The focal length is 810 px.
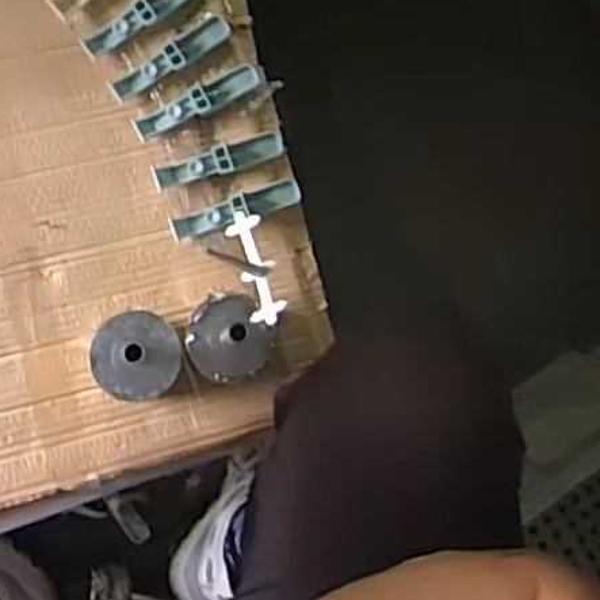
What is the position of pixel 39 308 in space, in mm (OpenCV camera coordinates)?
(-192, 6, 587)

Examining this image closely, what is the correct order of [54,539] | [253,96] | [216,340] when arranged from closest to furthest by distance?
[216,340], [253,96], [54,539]

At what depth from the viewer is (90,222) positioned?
23.60 inches

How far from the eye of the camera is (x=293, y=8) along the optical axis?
1.035 metres

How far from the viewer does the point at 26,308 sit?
0.585m

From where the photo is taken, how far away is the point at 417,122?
3.307 ft

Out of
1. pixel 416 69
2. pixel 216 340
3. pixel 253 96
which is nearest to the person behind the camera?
pixel 216 340

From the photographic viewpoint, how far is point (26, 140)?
1.936 ft

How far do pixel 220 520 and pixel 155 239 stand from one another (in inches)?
14.48

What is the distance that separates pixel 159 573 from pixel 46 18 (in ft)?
1.931

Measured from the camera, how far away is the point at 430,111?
98.7 cm

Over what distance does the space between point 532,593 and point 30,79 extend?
481 mm

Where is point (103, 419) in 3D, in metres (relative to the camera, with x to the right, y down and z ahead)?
(-0.145, 0.088, 0.591)

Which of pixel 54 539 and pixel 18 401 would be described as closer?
pixel 18 401

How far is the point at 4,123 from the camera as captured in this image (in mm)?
589

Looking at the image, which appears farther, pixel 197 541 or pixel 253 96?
pixel 197 541

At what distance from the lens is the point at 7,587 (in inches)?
31.42

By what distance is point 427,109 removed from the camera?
0.984m

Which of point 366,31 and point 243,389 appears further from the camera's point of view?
point 366,31

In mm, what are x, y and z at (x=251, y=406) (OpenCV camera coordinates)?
(-37, 80, 607)

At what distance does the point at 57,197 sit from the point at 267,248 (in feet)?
0.540

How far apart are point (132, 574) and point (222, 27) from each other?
1.913 feet

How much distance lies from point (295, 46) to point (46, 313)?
1.999ft
